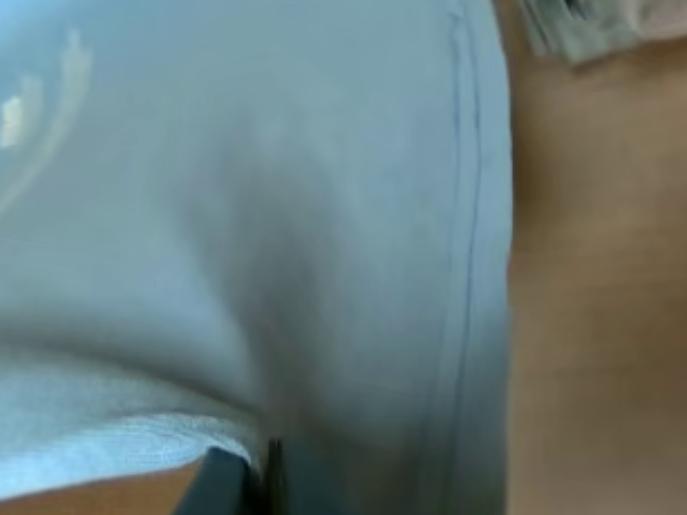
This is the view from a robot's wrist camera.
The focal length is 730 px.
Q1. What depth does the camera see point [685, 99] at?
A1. About 0.368 m

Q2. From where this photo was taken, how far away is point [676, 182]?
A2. About 0.373 m

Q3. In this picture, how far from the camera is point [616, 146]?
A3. About 0.379 m

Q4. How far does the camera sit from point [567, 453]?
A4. About 0.398 m

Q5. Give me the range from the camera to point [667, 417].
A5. About 0.383 m

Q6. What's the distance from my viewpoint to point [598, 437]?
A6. About 0.393 m

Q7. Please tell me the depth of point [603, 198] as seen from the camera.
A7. About 0.382 m

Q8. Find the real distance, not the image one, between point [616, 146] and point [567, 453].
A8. About 0.160 m

